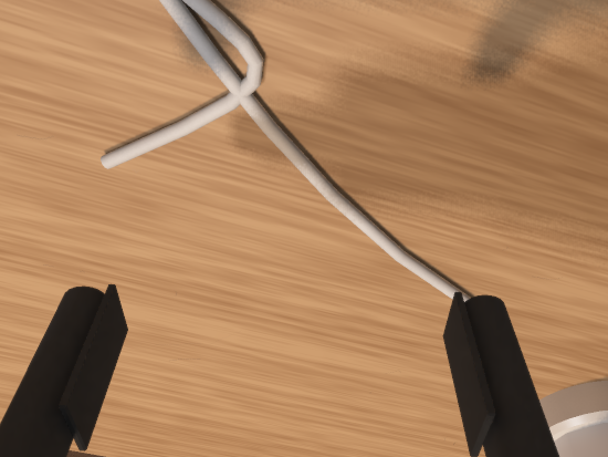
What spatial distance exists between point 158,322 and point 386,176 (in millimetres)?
141

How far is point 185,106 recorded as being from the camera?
0.195 m

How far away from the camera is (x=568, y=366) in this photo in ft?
0.935

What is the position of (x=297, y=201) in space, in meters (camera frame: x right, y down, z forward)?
(-0.002, -0.011, 0.221)

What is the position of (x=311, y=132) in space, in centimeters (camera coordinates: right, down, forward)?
(0.3, -3.5, 20.0)

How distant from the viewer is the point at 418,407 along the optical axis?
317 mm

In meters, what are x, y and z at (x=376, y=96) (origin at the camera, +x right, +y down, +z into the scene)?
(0.025, -0.046, 0.189)

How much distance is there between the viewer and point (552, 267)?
0.238m

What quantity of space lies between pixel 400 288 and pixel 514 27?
124 mm

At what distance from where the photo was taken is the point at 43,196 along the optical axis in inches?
8.90

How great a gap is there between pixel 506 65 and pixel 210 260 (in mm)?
145

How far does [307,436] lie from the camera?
1.131 feet

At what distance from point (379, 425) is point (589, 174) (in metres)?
0.199

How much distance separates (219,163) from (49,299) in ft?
0.406

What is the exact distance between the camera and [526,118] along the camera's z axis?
7.54 inches

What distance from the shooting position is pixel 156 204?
226 millimetres

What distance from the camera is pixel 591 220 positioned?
22.0 cm
